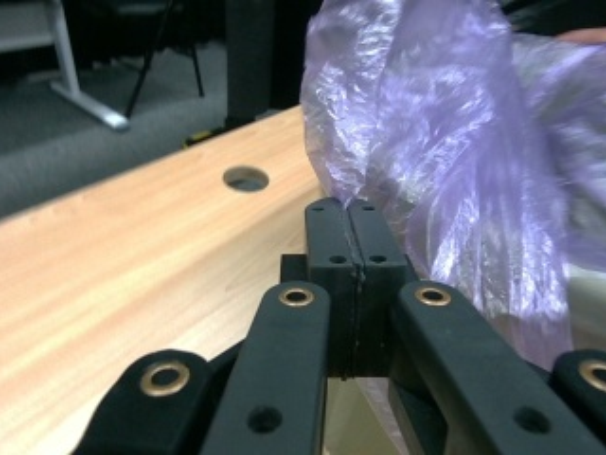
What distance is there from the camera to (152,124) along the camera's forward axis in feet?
5.82

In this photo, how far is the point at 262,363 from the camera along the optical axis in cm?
6.0

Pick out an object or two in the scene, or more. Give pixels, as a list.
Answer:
- film (436, 160)

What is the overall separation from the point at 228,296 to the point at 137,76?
2089 millimetres

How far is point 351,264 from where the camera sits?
8.7 centimetres

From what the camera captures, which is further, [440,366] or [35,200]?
[35,200]

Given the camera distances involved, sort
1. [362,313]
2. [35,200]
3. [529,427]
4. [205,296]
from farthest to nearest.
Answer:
[35,200] > [205,296] > [362,313] > [529,427]

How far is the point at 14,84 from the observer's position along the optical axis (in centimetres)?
183.0

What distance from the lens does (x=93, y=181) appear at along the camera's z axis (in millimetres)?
1424

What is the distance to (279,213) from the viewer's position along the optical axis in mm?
410

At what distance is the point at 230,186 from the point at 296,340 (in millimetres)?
382

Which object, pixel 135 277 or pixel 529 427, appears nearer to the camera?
pixel 529 427

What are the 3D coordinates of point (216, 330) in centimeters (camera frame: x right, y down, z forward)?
(-6.1, 7.4, 29.3)

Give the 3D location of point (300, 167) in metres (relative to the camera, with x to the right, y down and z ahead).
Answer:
(-0.003, -0.070, 0.483)

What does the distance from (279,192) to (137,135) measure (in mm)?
1447

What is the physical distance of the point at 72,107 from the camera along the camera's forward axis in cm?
177.4

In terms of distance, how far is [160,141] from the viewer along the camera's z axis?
1.68m

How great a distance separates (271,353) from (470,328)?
0.108 feet
